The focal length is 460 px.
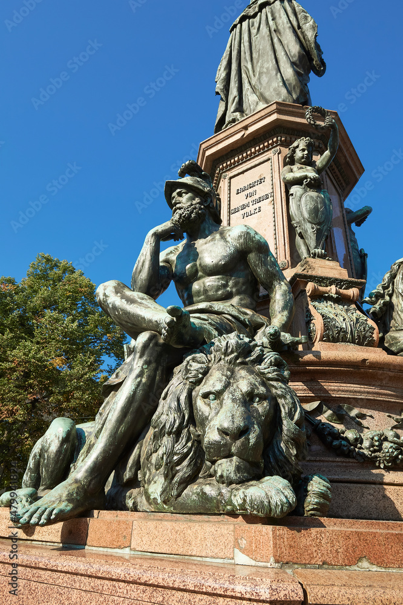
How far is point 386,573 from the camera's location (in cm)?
185

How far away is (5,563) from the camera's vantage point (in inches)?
93.2

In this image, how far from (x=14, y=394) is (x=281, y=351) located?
13081 millimetres

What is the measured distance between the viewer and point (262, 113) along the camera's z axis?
667 centimetres

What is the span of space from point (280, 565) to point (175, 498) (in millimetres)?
796

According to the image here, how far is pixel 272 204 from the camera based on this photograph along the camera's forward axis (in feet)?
21.0

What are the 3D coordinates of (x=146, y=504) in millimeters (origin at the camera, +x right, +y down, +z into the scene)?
(-327, 1191, 2701)

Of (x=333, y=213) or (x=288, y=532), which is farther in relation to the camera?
(x=333, y=213)

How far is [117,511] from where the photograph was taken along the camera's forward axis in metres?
2.73

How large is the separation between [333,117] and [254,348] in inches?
209

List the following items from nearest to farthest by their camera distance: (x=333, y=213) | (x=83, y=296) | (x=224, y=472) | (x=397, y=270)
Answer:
(x=224, y=472)
(x=397, y=270)
(x=333, y=213)
(x=83, y=296)

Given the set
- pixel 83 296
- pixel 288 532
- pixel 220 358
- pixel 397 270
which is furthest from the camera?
pixel 83 296

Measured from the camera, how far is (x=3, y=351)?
1596 centimetres

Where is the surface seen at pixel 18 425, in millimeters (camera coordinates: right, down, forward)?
(-5944, 3999, 14867)

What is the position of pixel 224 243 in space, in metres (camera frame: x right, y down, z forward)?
(0.20, -0.52, 4.00)

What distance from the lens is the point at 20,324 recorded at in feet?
61.0

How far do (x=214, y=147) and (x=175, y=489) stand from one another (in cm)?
579

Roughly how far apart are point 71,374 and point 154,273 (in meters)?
12.9

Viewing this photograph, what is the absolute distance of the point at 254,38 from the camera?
8.65m

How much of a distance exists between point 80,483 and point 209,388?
1.06 metres

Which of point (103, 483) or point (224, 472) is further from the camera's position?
point (103, 483)

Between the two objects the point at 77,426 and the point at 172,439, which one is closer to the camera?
the point at 172,439

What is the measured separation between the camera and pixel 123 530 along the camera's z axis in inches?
96.5
